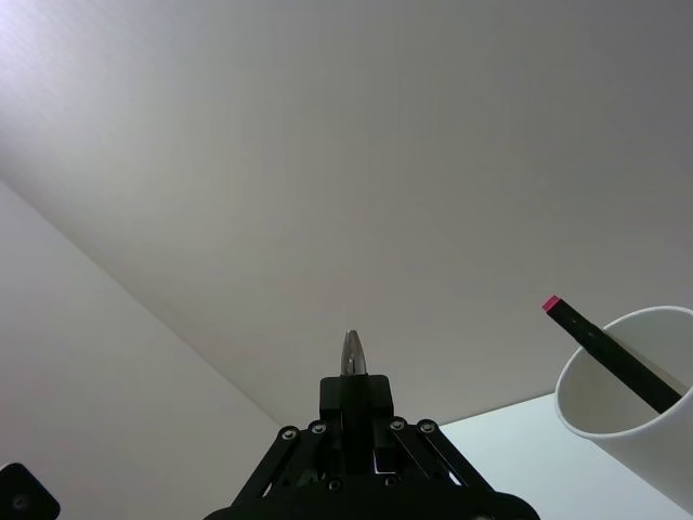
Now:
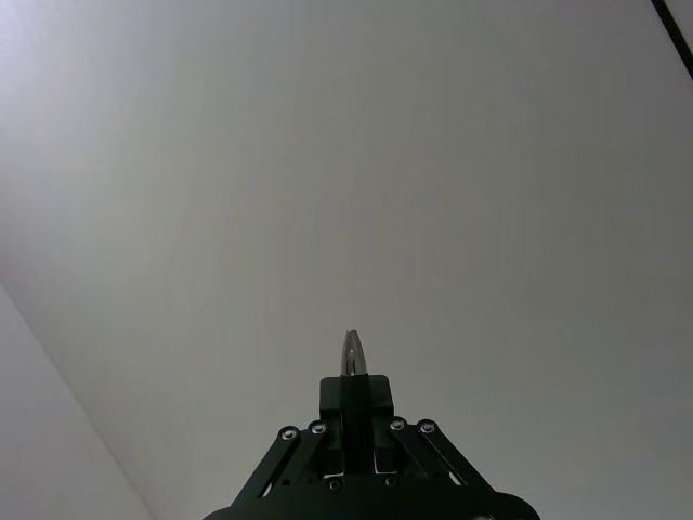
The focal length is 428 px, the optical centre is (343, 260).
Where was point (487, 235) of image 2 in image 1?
[542, 18]
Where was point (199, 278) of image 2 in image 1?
[273, 200]
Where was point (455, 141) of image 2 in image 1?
out of view
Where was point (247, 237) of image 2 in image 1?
[303, 138]
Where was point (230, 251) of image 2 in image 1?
[292, 160]
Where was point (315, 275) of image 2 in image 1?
[378, 148]
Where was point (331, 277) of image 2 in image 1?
[395, 143]
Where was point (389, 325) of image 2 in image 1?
[465, 169]
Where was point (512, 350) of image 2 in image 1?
[603, 140]
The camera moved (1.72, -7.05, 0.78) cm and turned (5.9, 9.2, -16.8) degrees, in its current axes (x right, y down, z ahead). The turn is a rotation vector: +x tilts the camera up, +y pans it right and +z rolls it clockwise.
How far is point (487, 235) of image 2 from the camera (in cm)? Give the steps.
In image 1: (542, 18)
Lens distortion: small
With the camera's turn undone = (542, 18) rotated by (-5.9, -9.2, 16.8) degrees = (506, 136)
Shift in y = 136 - 235 = -99 px
Pixels from centre = 136 - 260 = -124 px
Depth = (focal length * move down - pixels from centre * move ahead) / shift = (428 * (-7.05) - (-124) * 0.78) / (-99) = (-3017.4 - (-96.72)) / (-99) = -2920.68 / (-99) = 29.5 cm
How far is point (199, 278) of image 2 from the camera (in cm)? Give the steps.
In image 1: (273, 200)
Lens distortion: small
With the camera's turn undone = (273, 200) rotated by (-5.9, -9.2, 16.8) degrees = (217, 214)
Shift in y = 214 - 278 = -64 px
Pixels from centre = 214 - 260 = -46 px
Depth = (focal length * move down - pixels from centre * move ahead) / shift = (428 * (-7.05) - (-46) * 0.78) / (-64) = (-3017.4 - (-35.88)) / (-64) = -2981.52 / (-64) = 46.6 cm
